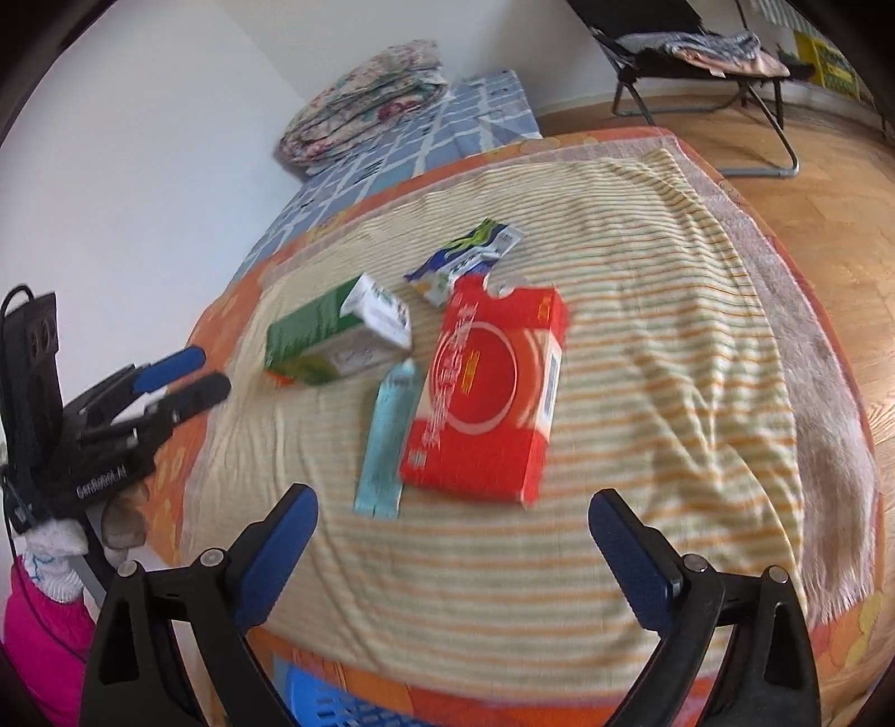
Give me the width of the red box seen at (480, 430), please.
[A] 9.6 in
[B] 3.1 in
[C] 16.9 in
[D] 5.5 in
[B] 3.1 in
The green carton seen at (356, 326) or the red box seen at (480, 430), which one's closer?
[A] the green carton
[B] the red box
[B] the red box
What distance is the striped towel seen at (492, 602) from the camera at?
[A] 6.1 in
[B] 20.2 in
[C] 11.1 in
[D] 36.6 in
[A] 6.1 in
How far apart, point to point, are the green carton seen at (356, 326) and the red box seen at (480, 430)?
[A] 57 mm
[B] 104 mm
[B] 104 mm
